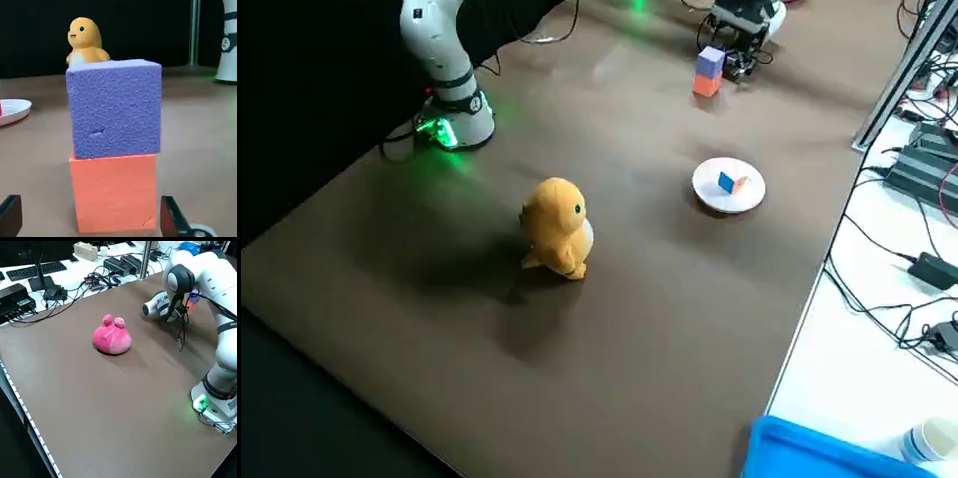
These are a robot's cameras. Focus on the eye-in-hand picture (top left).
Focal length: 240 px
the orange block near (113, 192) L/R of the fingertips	right
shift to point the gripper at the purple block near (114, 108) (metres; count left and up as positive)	-0.014, 0.060
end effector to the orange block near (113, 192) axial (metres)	0.015
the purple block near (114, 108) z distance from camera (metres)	0.152
